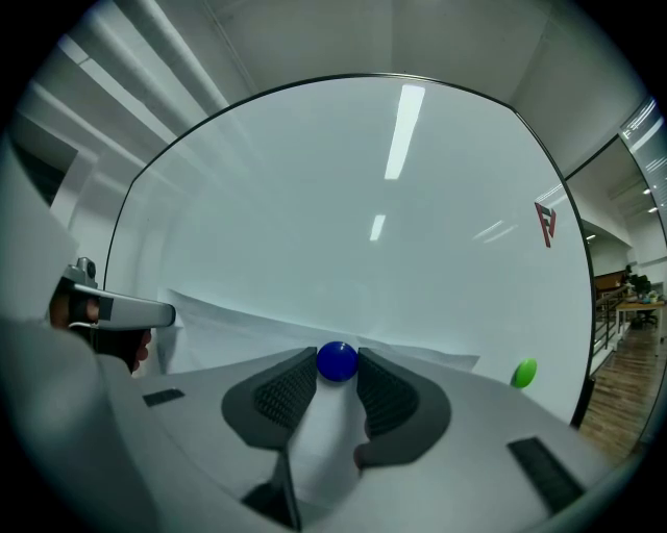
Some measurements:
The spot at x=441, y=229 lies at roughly 12.9 cm from the camera.
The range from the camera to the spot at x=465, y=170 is 13.9 cm.
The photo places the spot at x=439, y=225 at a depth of 12.9 cm.
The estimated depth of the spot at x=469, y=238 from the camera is 12.4 cm.
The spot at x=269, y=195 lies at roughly 14.8 cm from the camera.
